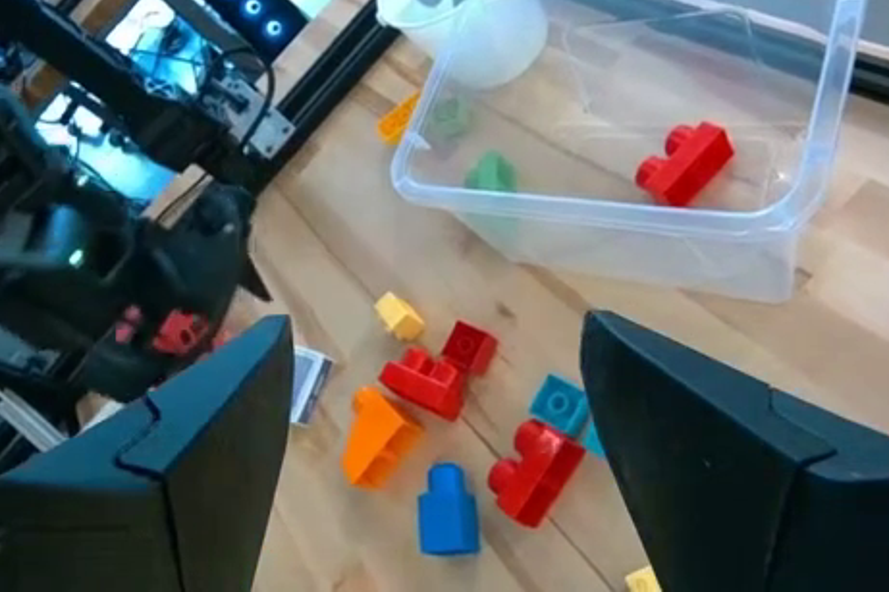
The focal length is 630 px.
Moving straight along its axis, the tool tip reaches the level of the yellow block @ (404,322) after 0.379 m.
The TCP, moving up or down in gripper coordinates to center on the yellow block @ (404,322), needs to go 0.195 m down.
